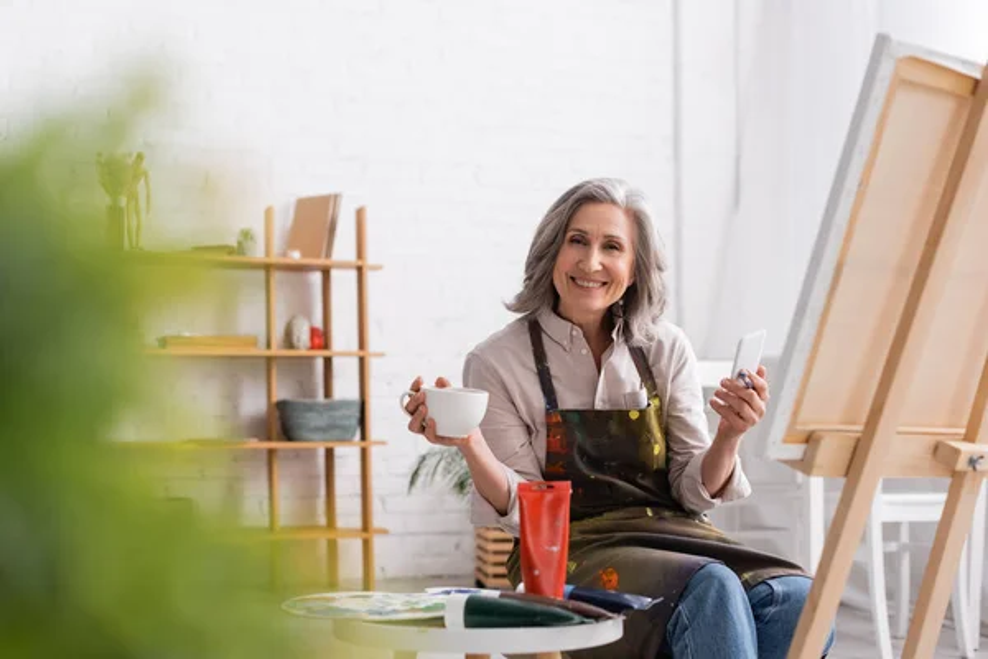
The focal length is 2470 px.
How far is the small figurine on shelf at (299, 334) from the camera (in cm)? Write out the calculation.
Opposite edges: (298, 314), (298, 349)
Physical span: about 9.2 cm
Span in pixels = 349 - 314 = 35 px
Depth = focal length * physical span / span in pixels = 2470 * 9.2 / 35 = 649.3 cm
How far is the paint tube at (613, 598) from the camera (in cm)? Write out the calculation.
Opposite edges: (564, 592), (653, 606)
Physical span: about 11.7 cm
Span in pixels = sqrt((653 - 564)^2 + (606 - 592)^2) = 90 px
Depth = focal length * physical span / span in pixels = 2470 * 11.7 / 90 = 321.1 cm
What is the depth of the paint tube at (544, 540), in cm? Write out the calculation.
Opposite edges: (544, 481), (544, 596)
Physical span: about 15.1 cm
Span in pixels = 596 - 481 = 115 px
Depth = focal length * physical span / span in pixels = 2470 * 15.1 / 115 = 324.3 cm
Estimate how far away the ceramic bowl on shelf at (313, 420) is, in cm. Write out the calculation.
Opposite edges: (278, 419), (360, 419)
Physical span: about 20.8 cm
Span in pixels = 360 - 278 = 82 px
Depth = focal length * physical span / span in pixels = 2470 * 20.8 / 82 = 626.5 cm
